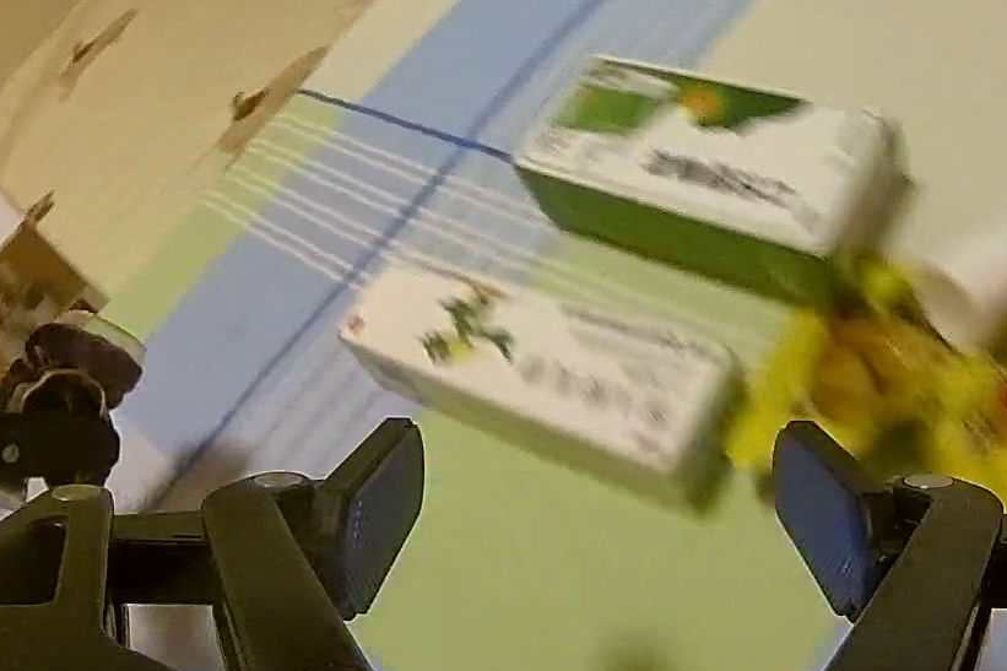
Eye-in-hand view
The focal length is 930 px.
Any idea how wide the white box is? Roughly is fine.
43 millimeters
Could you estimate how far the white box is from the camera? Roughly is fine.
252 millimeters
